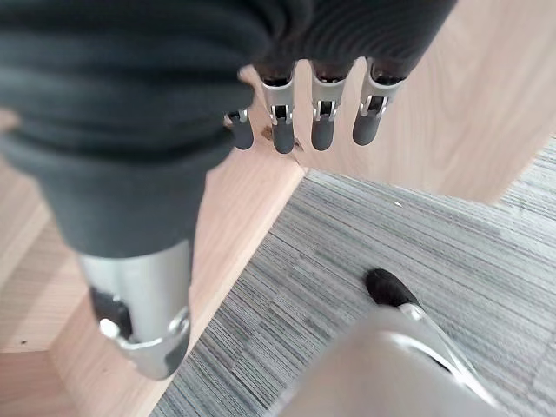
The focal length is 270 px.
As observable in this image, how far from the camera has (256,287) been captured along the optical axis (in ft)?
2.08

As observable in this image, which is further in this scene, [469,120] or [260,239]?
[260,239]

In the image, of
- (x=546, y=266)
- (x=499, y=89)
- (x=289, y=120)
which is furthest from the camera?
(x=546, y=266)

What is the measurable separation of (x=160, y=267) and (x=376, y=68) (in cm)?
10.7

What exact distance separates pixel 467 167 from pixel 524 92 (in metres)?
0.14

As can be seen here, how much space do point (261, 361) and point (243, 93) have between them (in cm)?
62.5

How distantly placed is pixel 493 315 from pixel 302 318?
1.091 ft

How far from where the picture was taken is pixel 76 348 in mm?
514

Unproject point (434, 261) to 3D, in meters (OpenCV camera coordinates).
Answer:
(0.321, 0.074, 0.520)

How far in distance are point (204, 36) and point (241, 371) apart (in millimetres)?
660

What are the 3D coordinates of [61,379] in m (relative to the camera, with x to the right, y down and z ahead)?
(-0.369, 0.285, 0.496)

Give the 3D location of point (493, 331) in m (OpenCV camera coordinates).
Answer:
(0.386, 0.184, 0.462)

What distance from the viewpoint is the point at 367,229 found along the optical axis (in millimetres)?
580

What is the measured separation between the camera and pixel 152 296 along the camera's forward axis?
0.227 ft

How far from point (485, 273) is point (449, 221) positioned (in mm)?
108

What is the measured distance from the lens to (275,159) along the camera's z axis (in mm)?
620

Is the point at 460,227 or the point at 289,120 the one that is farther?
the point at 460,227

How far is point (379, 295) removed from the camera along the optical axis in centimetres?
52.6

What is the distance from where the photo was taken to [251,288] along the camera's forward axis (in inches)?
25.05

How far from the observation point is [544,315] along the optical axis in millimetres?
448

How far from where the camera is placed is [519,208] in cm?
50.3

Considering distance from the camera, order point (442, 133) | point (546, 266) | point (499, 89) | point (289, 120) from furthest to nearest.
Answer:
1. point (546, 266)
2. point (442, 133)
3. point (499, 89)
4. point (289, 120)
